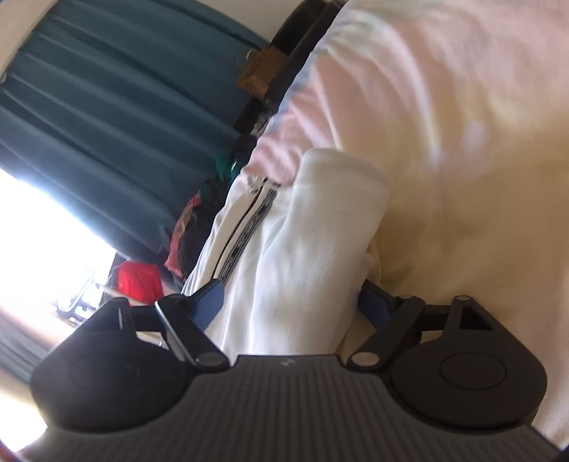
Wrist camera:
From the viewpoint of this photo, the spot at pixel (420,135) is 16.1 centimeters away.
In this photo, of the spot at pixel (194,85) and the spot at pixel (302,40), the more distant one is the spot at pixel (194,85).
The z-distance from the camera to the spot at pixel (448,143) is 13.9 centimeters.
